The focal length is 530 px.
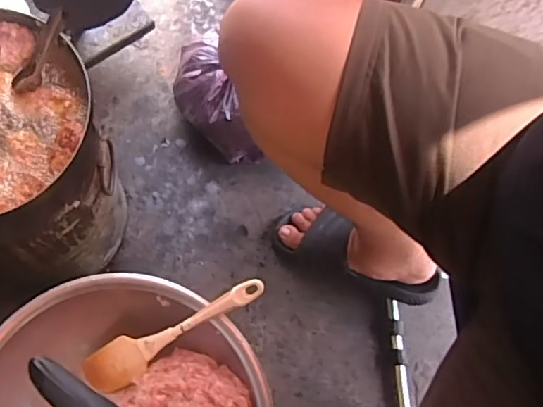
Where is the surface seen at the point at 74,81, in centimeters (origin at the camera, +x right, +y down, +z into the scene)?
(-24.9, -15.5, 65.2)

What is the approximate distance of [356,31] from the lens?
1.764 ft

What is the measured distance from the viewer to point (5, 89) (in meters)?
0.640

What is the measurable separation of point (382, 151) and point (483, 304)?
17.2 cm

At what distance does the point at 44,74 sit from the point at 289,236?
0.475 metres

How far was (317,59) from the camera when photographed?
523 millimetres

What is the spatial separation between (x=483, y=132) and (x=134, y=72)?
74.7 centimetres

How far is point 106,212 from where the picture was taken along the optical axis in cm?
79.1

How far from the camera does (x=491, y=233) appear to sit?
0.503m

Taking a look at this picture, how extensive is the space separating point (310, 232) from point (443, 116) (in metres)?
0.410

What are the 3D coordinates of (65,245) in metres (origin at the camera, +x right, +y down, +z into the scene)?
(-0.292, 0.059, 0.725)

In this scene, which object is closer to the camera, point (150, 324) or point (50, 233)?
point (150, 324)

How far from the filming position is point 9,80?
64.8 cm

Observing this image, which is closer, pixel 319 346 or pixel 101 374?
pixel 101 374

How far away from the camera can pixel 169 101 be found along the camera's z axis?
104.1cm

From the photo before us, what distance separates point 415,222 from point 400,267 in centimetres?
29.1

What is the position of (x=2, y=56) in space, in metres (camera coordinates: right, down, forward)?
(-0.348, -0.191, 0.659)

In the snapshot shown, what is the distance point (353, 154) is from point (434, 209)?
0.318 ft

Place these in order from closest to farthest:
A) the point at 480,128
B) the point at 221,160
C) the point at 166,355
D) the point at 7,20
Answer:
the point at 480,128
the point at 166,355
the point at 7,20
the point at 221,160

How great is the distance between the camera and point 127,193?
0.966m

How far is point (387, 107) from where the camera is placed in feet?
1.731

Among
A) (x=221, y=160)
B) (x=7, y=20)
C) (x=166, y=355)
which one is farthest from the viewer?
(x=221, y=160)

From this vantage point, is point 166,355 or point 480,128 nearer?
point 480,128
